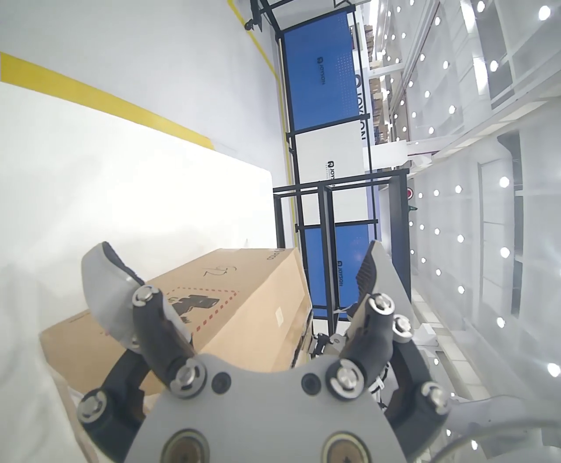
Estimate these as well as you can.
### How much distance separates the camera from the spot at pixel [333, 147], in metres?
2.91 m

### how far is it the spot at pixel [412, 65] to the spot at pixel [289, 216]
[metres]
3.93 m

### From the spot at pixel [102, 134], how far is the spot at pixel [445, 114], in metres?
5.33 m

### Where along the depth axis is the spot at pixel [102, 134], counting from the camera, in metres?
0.23 m

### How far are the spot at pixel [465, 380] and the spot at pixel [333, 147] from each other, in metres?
4.65 m

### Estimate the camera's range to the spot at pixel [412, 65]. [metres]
3.75 m

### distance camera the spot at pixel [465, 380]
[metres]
3.41 m

